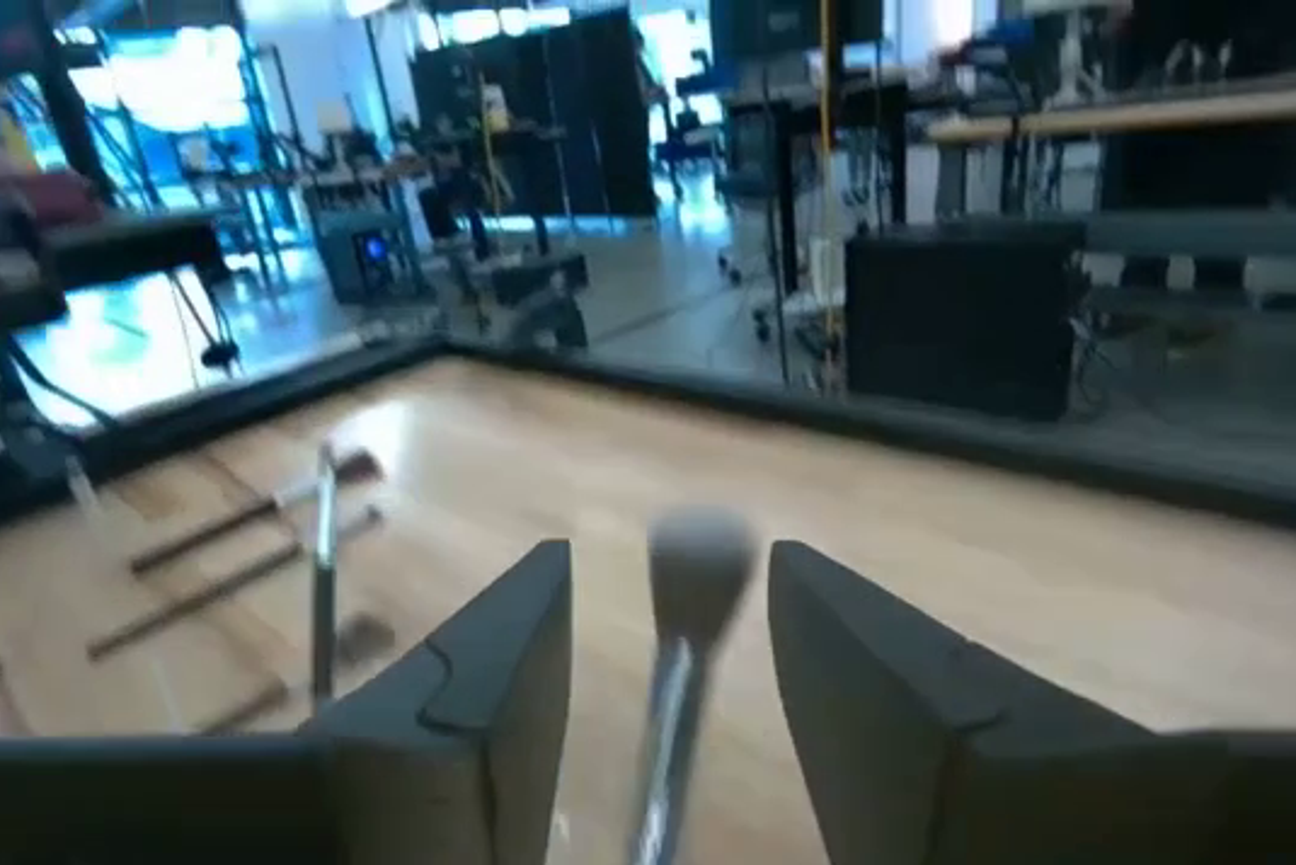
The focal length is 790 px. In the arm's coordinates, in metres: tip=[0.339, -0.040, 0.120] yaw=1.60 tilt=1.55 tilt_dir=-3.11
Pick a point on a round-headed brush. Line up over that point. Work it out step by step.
Round-headed brush: pixel (696, 582)
Going straight down, the gripper lands: below the picture
Error right in the picture ≈ 0.005 m
Error up in the picture ≈ 0.027 m
Picture right, in the arm's axes = (cos(yaw), sin(yaw)) = (cos(1.60), sin(1.60)) = (-0.029, 1.000)
Picture up, in the arm's axes = (-sin(yaw), cos(yaw)) = (-1.000, -0.029)
Move = error right · picture right + error up · picture up = 0.005 · (-0.029, 1.000) + 0.027 · (-1.000, -0.029) = (-0.027, 0.004) m
Target = tip + move = (0.339, -0.040) + (-0.027, 0.004) = (0.312, -0.036) m
Distance to move = √((-0.027)² + 0.004²) = 0.027 m
Lined up already (within 0.02 m)? 0.027 ≥ 0.02, so no
